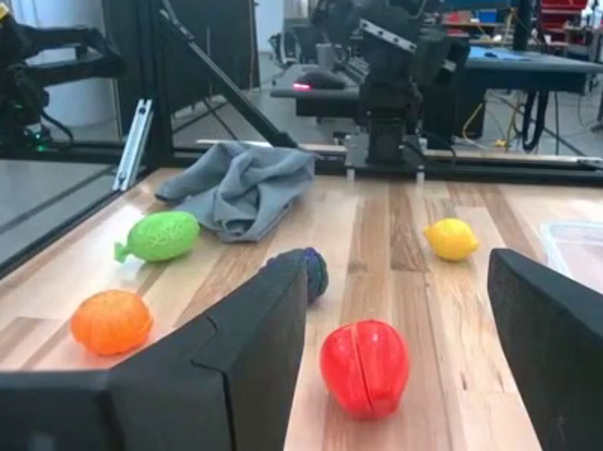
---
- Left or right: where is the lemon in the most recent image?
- right
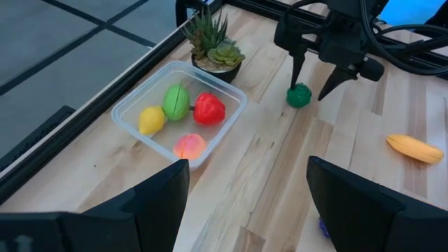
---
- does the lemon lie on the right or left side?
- left
